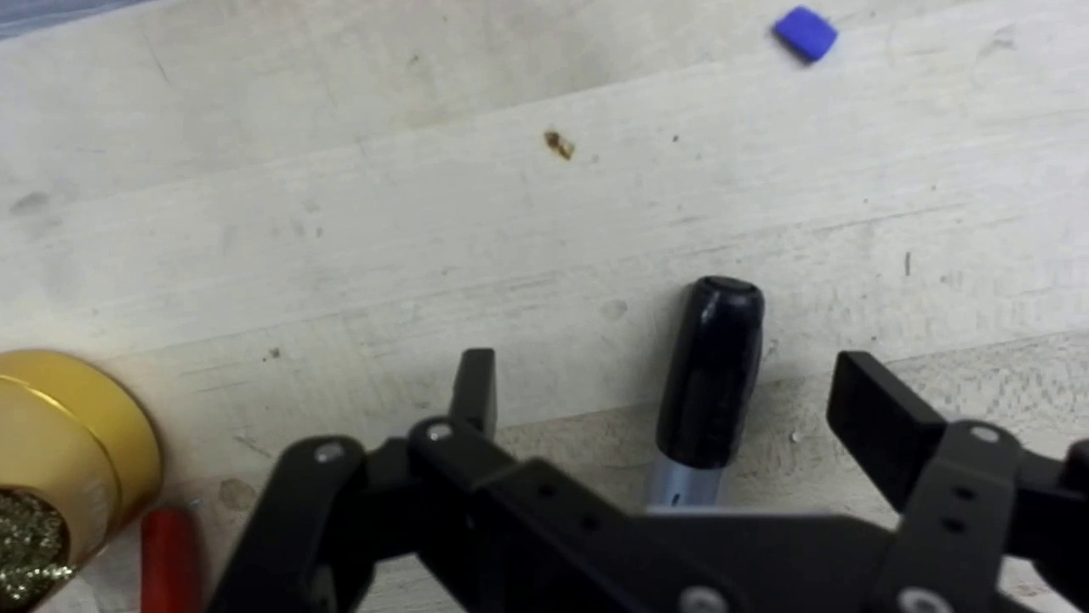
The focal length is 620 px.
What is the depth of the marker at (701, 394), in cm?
16.2
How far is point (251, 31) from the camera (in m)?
0.159
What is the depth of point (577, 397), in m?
0.188
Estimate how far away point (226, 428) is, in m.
0.196
